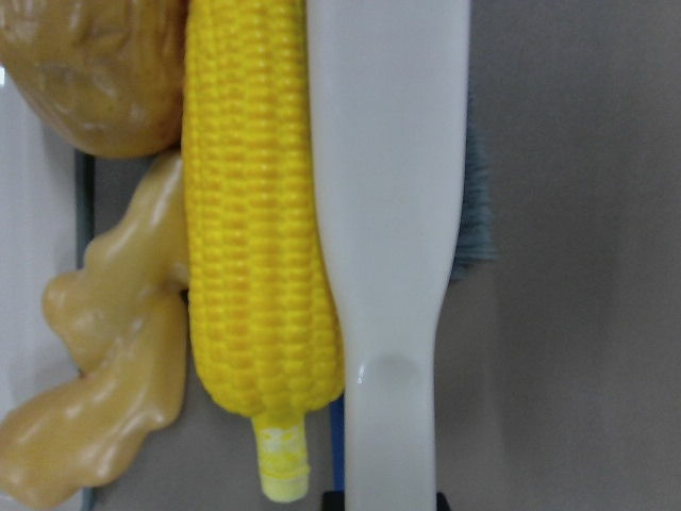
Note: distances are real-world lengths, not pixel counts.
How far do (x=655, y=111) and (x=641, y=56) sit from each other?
0.018 metres

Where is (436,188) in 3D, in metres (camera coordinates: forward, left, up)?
(0.111, -0.021, 0.015)

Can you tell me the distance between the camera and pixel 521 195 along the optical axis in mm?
162

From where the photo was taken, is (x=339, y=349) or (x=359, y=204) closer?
(x=359, y=204)

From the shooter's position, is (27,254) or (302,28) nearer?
(302,28)

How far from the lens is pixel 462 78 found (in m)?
0.111

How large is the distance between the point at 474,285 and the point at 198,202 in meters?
0.094

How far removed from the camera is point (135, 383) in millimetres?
167

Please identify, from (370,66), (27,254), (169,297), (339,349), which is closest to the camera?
(370,66)

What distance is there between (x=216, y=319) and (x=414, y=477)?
6.3 centimetres

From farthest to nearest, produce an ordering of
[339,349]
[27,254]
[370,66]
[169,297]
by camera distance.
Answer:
[27,254]
[169,297]
[339,349]
[370,66]

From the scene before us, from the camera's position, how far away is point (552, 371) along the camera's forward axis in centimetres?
16.6

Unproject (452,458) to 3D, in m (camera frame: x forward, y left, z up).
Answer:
(0.173, -0.039, -0.072)

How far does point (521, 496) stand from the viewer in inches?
6.72

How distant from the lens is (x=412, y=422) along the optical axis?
0.380ft

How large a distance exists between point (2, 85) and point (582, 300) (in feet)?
0.727

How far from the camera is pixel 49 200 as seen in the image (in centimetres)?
18.5

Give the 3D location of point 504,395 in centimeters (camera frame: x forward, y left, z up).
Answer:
(16.9, -5.6, -4.9)

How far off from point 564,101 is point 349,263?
97mm

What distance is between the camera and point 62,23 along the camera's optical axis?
4.92 inches

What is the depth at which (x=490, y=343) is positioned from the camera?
0.551ft

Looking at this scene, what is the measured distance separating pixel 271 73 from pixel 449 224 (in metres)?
0.058

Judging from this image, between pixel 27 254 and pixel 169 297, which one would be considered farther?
pixel 27 254
